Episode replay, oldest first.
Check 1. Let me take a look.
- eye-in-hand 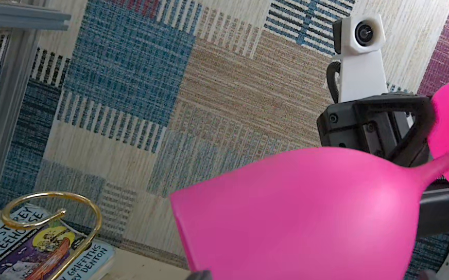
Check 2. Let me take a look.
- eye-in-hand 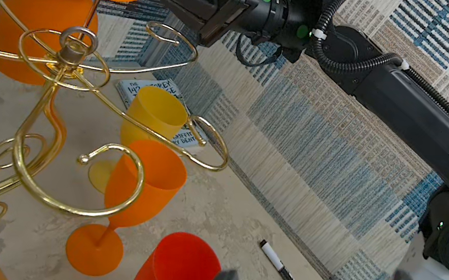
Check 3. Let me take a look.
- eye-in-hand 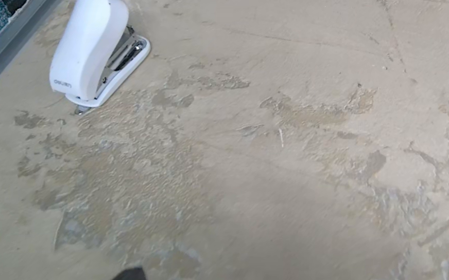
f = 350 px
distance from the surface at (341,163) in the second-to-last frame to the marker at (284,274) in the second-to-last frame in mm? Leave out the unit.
254

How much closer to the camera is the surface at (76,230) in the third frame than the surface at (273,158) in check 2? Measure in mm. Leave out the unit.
683

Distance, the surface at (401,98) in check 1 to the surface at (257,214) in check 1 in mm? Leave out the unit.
168

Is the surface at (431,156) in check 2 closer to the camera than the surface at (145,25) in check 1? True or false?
True.

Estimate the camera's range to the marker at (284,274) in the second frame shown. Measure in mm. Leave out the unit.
729

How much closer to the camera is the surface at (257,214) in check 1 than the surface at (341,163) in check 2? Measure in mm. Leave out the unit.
640

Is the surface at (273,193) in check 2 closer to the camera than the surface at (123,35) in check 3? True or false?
False.

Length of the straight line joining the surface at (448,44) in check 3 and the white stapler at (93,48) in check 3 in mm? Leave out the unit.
232

